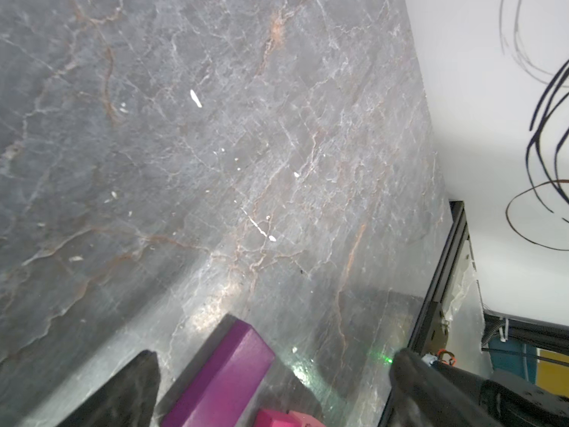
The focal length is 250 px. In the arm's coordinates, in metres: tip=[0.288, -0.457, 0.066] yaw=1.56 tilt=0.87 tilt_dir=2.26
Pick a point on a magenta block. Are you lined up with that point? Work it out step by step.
Magenta block: at (208, 408)
Where the gripper would land, going straight down: (203, 320)
Gap right in the image ≈ -0.004 m
Gap up in the image ≈ -0.035 m
Image right, in the arm's axes = (cos(yaw), sin(yaw)) = (cos(1.56), sin(1.56)) = (0.011, 1.000)
Image up, in the arm's axes = (-sin(yaw), cos(yaw)) = (-1.000, 0.011)
Move = gap right × image right + gap up × image up = -0.004 × (0.011, 1.000) + (-0.035) × (-1.000, 0.011) = (0.035, -0.004) m
New position = tip + move = (0.288, -0.457) + (0.035, -0.004) = (0.323, -0.461) m
Distance to move = √(0.035² + (-0.004)²) = 0.035 m
Lined up (within 0.02 m)? 0.035 ≥ 0.02, so no
